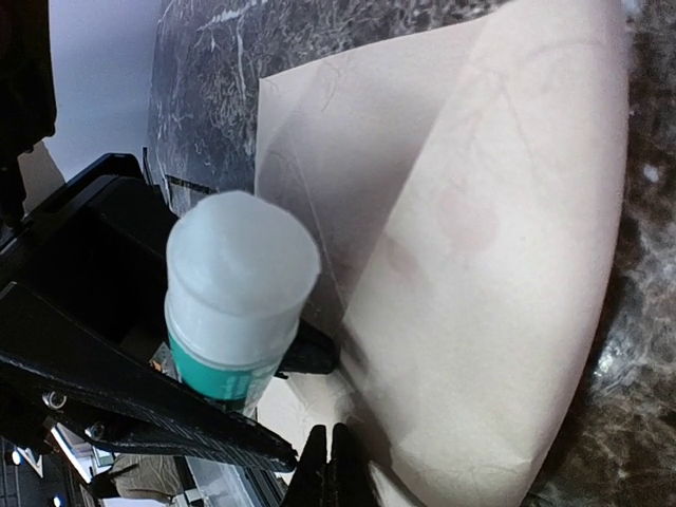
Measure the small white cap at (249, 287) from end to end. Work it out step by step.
Actual size ≈ 1.9 cm
Opposite edges: (167, 254), (301, 308)
Size in the image = √((301 - 167)² + (308 - 254)²) = 144 px
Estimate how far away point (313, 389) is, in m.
0.103
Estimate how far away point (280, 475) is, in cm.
14.7
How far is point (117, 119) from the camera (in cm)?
42.0
